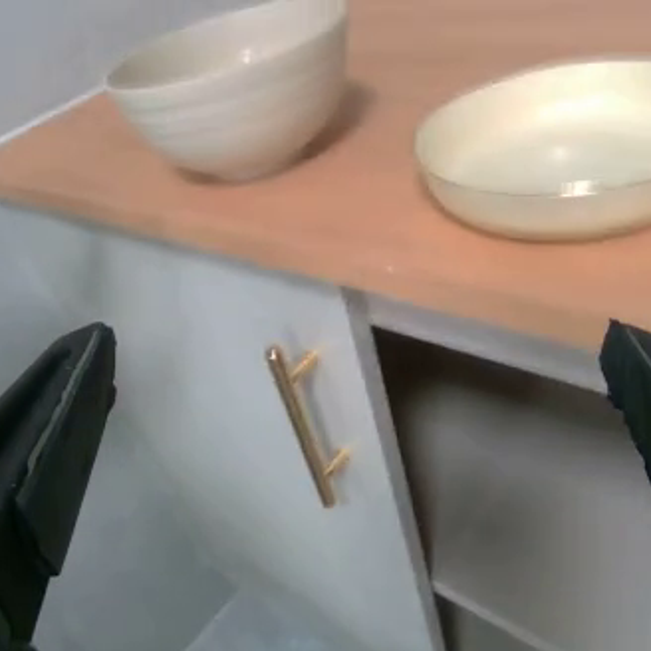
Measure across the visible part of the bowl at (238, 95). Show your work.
Physical size ≈ 12.2 cm
Endpoints: (131, 124), (344, 68)
Size in pixels = √((344 - 131)² + (124 - 68)²) = 220 px
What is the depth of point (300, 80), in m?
0.339
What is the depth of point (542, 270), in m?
0.254
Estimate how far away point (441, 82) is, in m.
0.464
